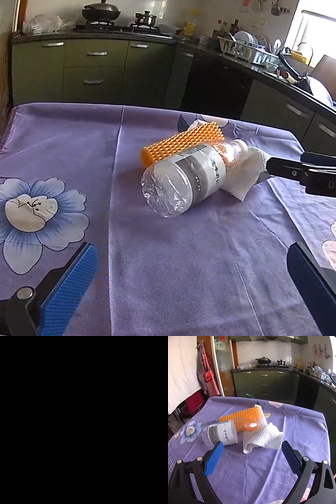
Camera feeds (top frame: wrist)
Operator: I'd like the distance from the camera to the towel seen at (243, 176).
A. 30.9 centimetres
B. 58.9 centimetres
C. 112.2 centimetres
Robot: A
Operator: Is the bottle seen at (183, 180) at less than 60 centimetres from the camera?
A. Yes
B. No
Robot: A
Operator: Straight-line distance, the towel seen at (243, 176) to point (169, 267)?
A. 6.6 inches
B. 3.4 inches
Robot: A
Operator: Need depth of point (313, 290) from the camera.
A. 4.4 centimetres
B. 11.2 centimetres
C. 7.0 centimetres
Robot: C
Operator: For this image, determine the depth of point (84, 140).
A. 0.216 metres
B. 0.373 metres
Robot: B
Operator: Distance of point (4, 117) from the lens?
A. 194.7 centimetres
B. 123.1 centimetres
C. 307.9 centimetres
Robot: B
